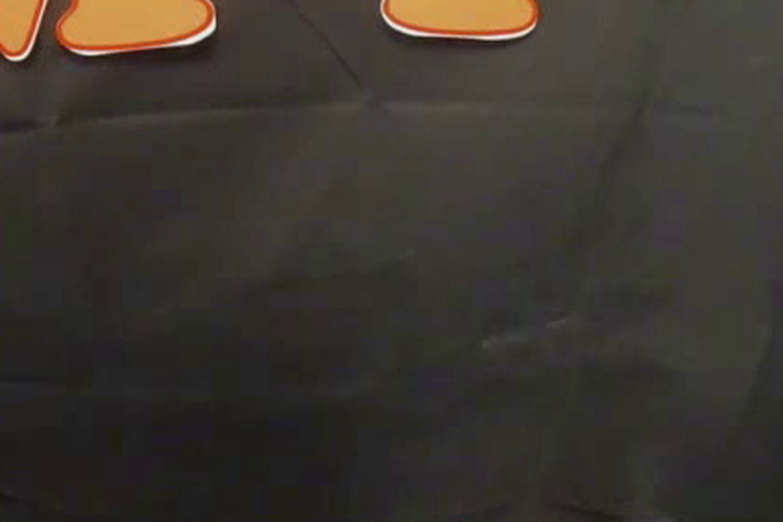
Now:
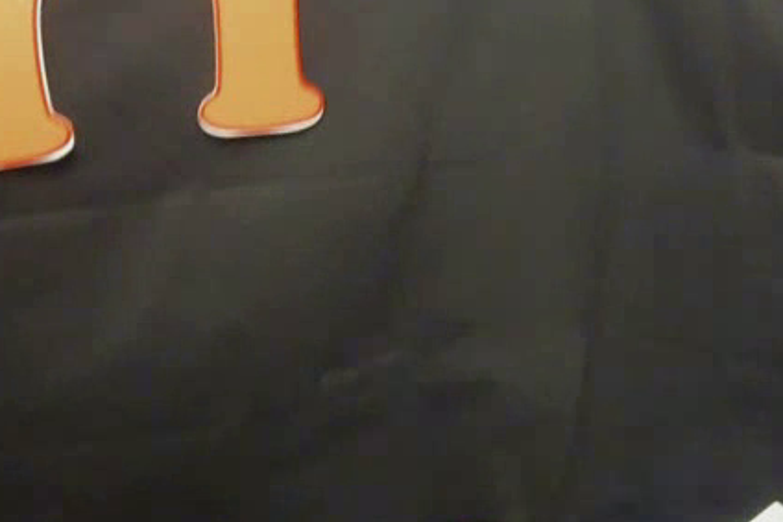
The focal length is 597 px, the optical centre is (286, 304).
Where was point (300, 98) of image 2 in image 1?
[510, 3]
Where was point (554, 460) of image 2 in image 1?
[700, 462]
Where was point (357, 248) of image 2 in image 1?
[555, 192]
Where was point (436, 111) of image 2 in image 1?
[662, 43]
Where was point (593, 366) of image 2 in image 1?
[767, 366]
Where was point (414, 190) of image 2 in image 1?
[629, 133]
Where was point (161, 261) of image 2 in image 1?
[318, 181]
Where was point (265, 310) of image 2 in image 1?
[435, 255]
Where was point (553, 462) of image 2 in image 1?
[698, 464]
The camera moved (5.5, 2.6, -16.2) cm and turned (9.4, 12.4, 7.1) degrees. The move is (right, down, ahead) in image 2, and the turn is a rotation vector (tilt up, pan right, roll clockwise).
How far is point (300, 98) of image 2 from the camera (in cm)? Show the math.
In image 1: (510, 3)
Lens distortion: too large to triangulate
Estimated depth: about 79.3 cm
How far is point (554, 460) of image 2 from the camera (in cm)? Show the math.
In image 1: (700, 462)
Lens distortion: too large to triangulate
Estimated depth: about 113.3 cm
